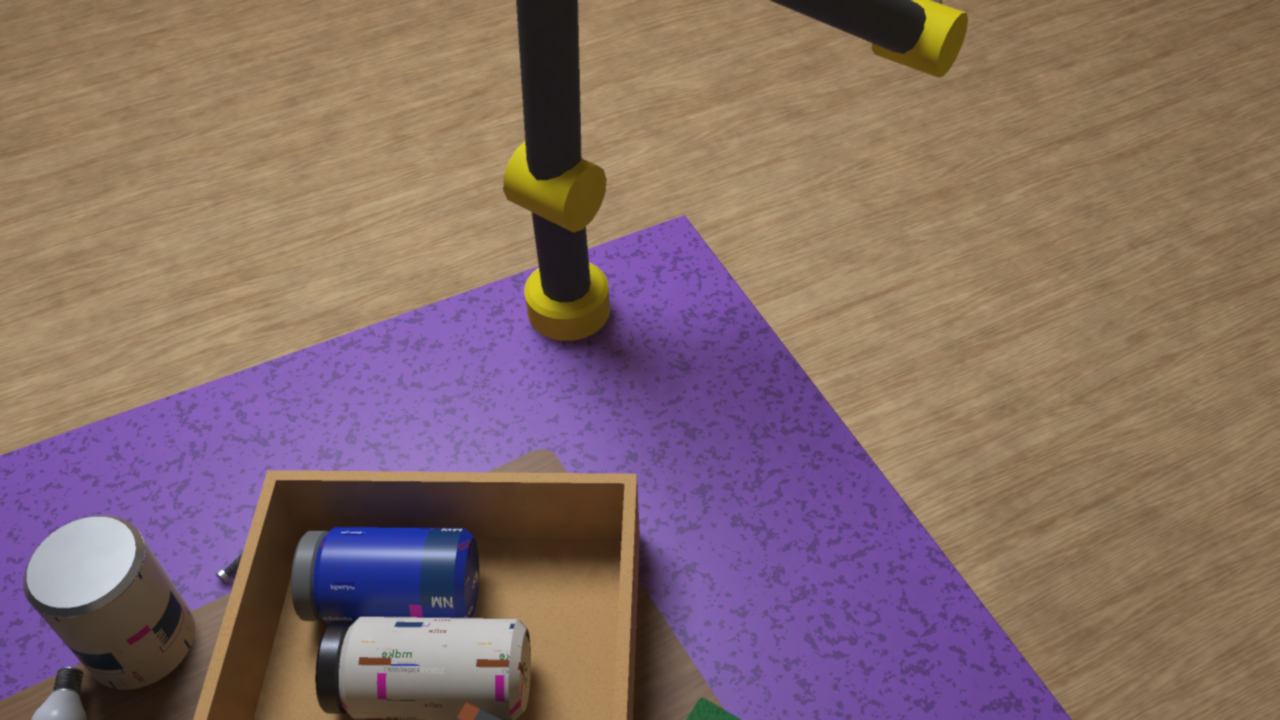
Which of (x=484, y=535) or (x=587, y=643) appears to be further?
(x=484, y=535)

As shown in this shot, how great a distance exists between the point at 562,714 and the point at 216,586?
0.906ft

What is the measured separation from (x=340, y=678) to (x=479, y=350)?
1.093 feet

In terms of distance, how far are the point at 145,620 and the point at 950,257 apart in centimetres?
154.4

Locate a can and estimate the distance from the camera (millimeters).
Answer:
[110, 601], 712 millimeters

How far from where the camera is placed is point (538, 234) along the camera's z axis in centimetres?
92.0

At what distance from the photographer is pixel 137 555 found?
0.73 m

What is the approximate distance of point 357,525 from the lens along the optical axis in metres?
0.85

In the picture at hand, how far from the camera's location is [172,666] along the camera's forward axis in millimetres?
789

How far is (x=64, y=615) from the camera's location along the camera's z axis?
0.71m

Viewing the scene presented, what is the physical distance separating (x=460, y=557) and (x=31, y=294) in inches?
61.16

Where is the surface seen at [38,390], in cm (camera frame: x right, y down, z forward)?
(-96.2, 4.9, 184.8)

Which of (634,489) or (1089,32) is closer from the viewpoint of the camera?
(634,489)

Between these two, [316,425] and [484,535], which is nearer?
[484,535]

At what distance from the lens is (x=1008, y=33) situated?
2.42 m

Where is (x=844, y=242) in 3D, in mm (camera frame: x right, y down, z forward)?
(357, -205, 2018)

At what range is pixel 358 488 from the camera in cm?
81.2

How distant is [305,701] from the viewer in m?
0.78
